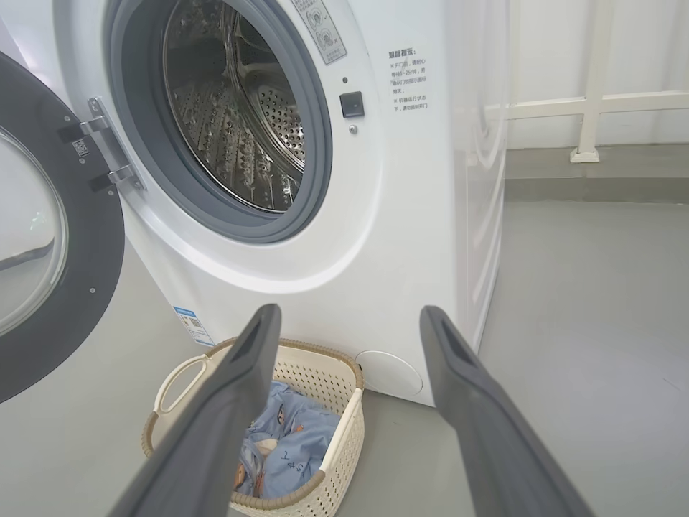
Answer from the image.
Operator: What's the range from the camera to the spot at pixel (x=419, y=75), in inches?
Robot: 12
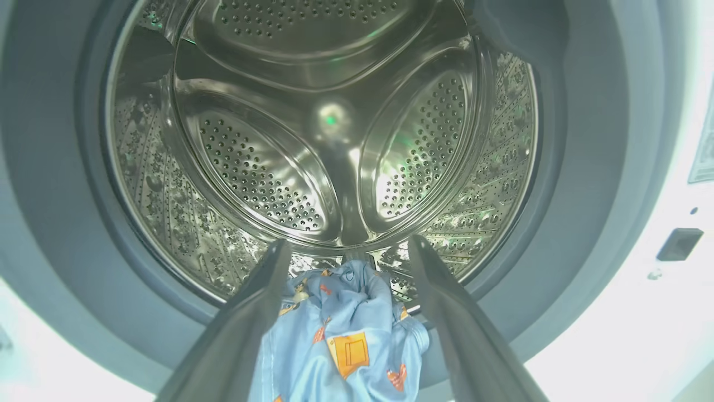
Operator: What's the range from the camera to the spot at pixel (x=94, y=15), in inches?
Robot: 5
